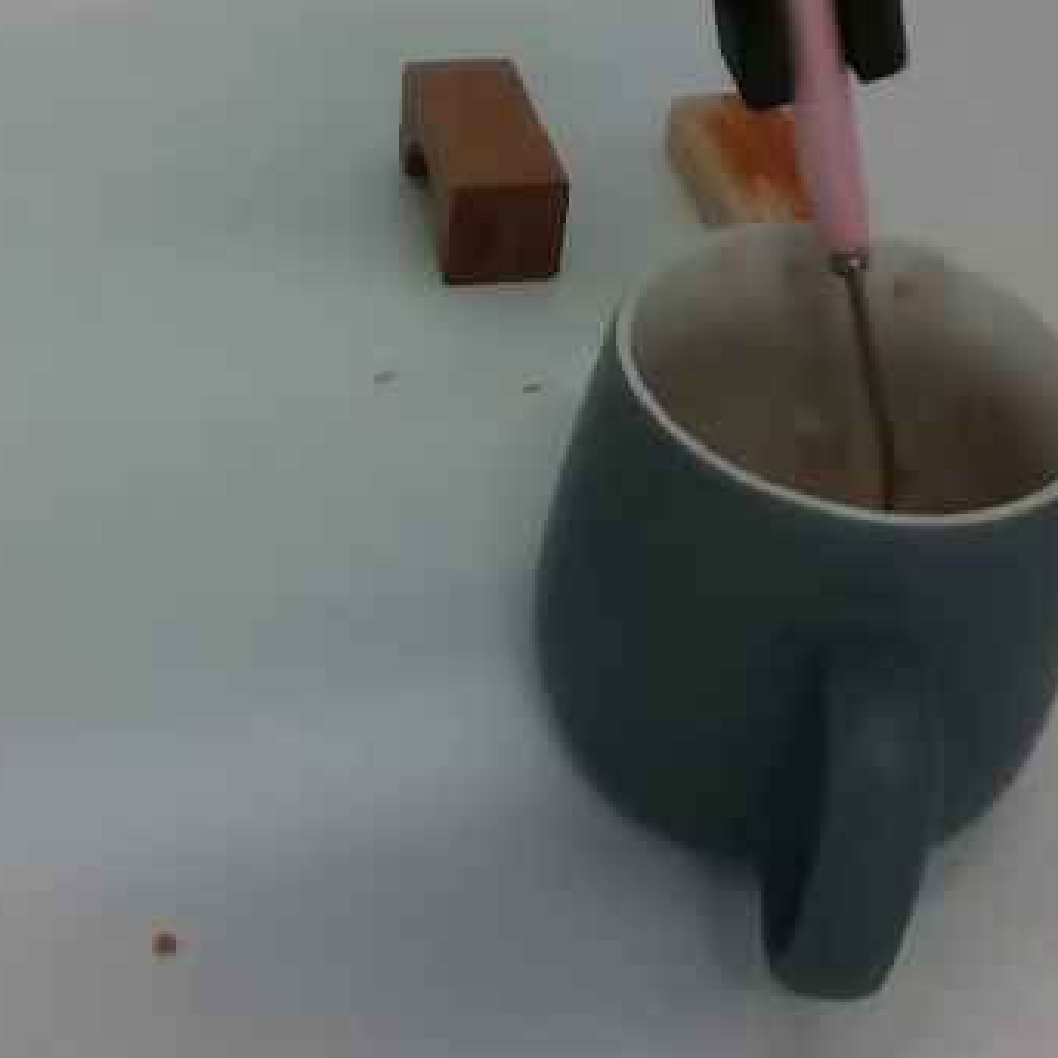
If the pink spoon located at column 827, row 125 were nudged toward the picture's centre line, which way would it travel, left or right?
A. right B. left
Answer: B
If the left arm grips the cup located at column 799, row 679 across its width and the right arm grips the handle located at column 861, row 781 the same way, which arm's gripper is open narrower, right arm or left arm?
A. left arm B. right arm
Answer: B
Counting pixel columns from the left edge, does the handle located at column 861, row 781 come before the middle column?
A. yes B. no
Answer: B
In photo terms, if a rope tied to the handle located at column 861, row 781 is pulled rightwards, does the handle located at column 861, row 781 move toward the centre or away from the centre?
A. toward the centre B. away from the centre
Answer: B
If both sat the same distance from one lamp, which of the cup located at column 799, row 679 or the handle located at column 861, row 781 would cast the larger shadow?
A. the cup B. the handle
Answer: A
